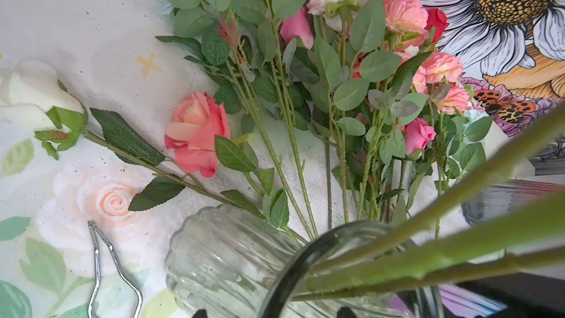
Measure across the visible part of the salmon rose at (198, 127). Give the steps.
Real size ~ 6.9 cm
Opposite edges: (182, 169), (211, 97)
Apparent size = sqrt((211 - 182)**2 + (169 - 97)**2) = 78 px
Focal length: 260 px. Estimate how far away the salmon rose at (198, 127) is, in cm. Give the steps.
Distance = focal length * real size / apparent size = 260 * 6.9 / 78 = 23.0 cm
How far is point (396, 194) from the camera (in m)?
0.354
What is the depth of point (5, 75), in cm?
18.0
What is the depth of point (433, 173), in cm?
49.6
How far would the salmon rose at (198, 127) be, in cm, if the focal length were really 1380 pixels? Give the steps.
Distance = focal length * real size / apparent size = 1380 * 6.9 / 78 = 122.1 cm
